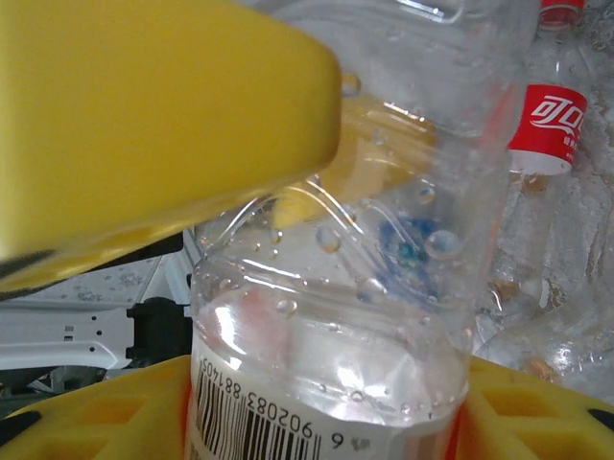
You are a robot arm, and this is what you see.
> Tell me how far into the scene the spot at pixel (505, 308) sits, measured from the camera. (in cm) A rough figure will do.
The depth is 29 centimetres.
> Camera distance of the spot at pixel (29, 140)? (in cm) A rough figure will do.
I'd estimate 4 centimetres.
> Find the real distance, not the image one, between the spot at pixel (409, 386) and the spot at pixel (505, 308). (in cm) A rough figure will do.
Just about 27 centimetres.
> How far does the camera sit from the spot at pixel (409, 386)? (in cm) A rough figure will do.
6 centimetres from the camera.
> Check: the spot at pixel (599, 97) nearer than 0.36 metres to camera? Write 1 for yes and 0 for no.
1
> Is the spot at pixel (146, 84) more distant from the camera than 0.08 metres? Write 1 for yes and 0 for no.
0
